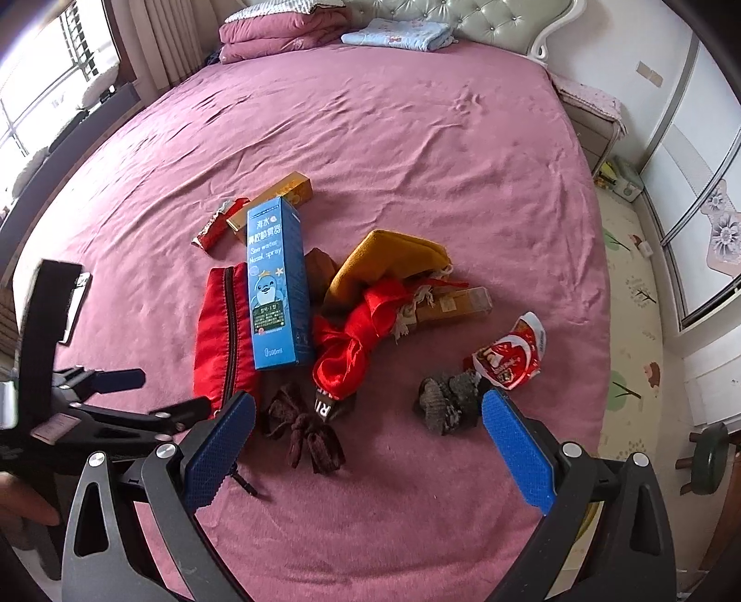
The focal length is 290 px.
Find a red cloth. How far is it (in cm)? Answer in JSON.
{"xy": [341, 366], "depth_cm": 23.3}
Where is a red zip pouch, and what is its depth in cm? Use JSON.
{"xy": [225, 360], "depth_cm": 25.7}
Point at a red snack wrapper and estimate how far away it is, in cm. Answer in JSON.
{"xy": [508, 362], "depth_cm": 25.5}
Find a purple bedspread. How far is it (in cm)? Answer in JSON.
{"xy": [456, 145], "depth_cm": 44.2}
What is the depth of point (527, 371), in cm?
25.0
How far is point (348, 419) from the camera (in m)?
0.258
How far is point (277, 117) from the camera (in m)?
0.527
